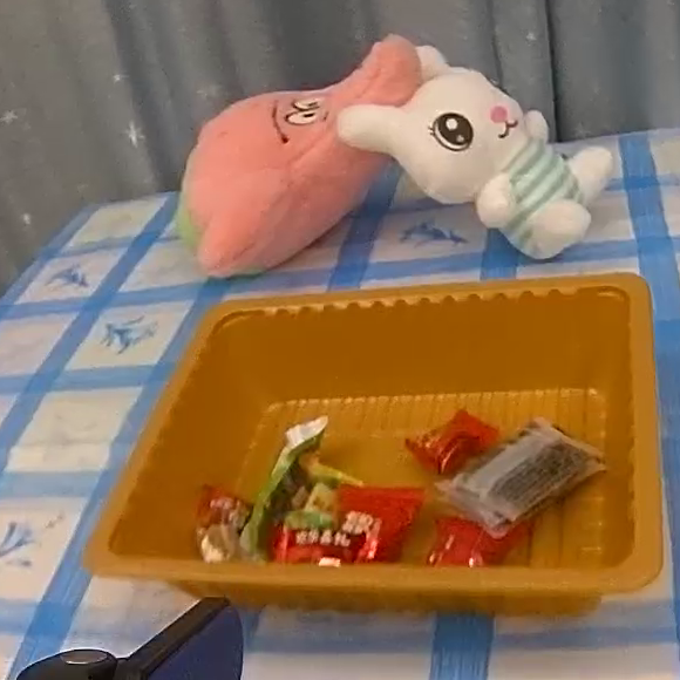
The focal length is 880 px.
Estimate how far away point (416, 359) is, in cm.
52.8
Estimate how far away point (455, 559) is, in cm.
41.0
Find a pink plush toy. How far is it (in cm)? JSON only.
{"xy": [269, 182], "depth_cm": 62.9}
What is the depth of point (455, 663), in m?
0.397
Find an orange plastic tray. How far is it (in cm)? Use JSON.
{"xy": [510, 351], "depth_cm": 51.5}
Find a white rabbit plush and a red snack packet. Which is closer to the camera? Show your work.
White rabbit plush: pixel (457, 140), depth ≈ 58.6 cm
Red snack packet: pixel (464, 435), depth ≈ 48.5 cm
Comparison: 48.5 < 58.6
Answer: red snack packet
